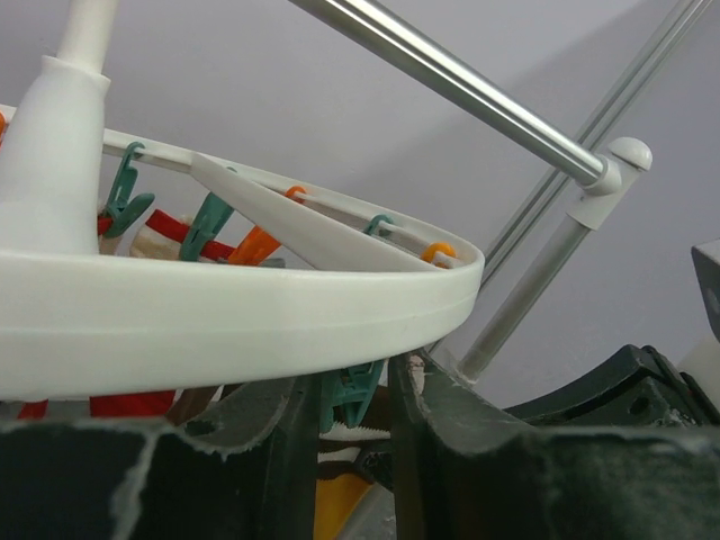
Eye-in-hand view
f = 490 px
point <656, 27> z distance from camera: 0.729 meters.
point <289, 477> or point <555, 142> nearer camera: Point <289, 477>.
depth reading for point <60, 66>: 0.177 meters.
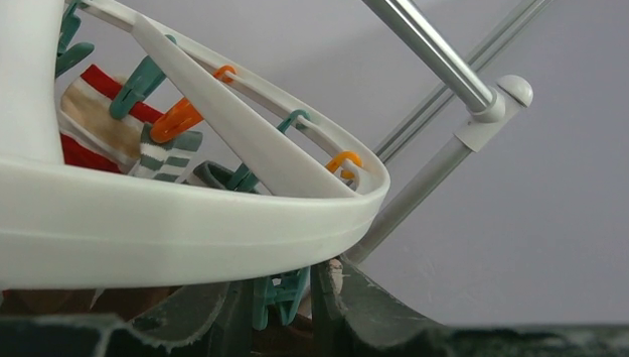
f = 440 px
point <389, 311> z distance from camera: 0.081 meters.
point <541, 292> or point <433, 89> nearer camera: Point <541, 292>.
depth reading for point <520, 260>: 0.700 meters.
